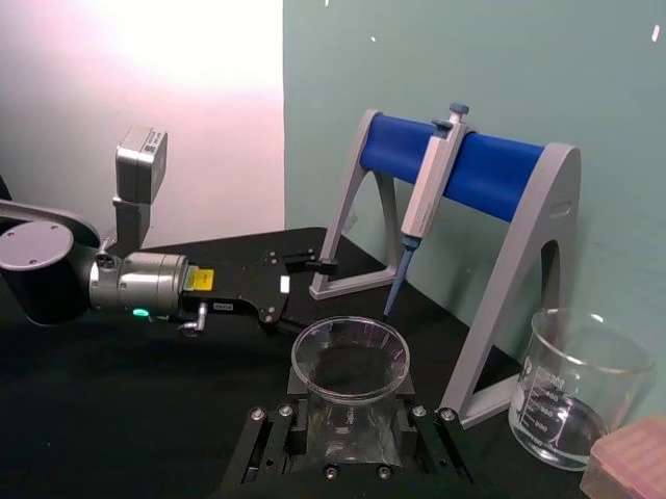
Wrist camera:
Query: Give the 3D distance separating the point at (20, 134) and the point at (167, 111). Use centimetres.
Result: 29.0 centimeters
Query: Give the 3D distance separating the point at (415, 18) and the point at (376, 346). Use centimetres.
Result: 54.8 centimeters
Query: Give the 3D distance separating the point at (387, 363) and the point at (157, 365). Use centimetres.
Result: 37.3 centimeters
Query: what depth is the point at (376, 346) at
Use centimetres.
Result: 17.3 centimeters
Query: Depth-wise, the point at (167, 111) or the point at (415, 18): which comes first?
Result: the point at (415, 18)
